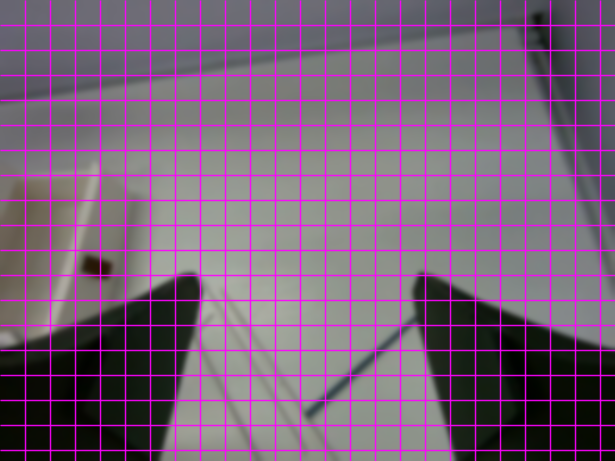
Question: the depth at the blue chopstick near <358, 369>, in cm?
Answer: 40.0 cm

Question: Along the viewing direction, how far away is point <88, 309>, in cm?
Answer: 45.1 cm

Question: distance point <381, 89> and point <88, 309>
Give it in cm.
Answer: 49.0 cm

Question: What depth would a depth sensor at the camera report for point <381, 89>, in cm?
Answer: 55.5 cm

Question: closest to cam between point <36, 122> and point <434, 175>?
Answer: point <434, 175>

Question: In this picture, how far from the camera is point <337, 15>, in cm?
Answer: 58.5 cm

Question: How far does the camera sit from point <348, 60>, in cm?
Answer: 59.0 cm

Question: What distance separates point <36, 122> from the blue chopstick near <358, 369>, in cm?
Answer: 67.4 cm

